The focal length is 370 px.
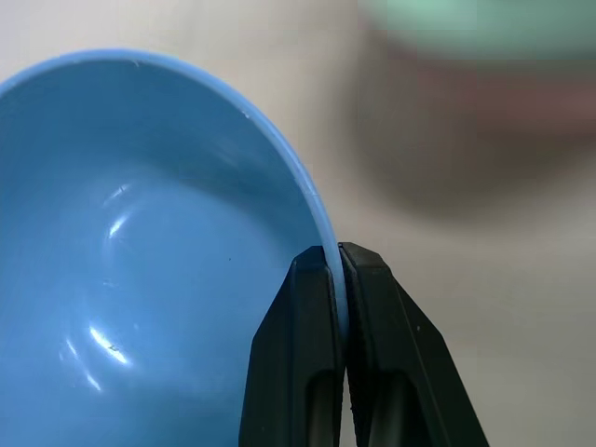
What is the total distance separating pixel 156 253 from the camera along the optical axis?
0.440ft

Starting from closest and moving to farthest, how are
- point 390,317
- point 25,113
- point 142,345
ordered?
point 390,317 < point 25,113 < point 142,345

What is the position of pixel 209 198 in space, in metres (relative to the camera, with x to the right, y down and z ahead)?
(-0.030, -0.009, 0.125)

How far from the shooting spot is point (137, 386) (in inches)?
5.28

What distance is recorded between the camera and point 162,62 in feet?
0.265

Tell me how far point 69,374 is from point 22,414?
1.8 cm

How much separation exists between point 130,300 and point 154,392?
0.035 m

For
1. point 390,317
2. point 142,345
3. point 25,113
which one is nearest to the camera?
point 390,317

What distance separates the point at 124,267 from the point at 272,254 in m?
0.060

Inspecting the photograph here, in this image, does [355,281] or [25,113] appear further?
[25,113]

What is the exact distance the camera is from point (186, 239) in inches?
5.13

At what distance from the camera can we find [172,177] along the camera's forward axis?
0.127 meters

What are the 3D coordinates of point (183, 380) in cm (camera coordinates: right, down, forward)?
(-4.1, 5.6, 13.1)

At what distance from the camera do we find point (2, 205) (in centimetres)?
12.5

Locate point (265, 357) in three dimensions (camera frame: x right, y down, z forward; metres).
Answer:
(-0.005, 0.022, 0.062)

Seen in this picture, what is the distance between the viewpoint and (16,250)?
134mm

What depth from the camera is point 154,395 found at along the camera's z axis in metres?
0.132

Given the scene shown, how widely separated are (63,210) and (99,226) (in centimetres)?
1.3

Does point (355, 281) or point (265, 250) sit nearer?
point (355, 281)

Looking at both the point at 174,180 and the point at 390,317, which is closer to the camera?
the point at 390,317

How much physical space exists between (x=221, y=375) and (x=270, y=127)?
0.089m

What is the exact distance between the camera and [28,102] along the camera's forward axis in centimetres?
9.6

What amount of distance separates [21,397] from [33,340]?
0.020m
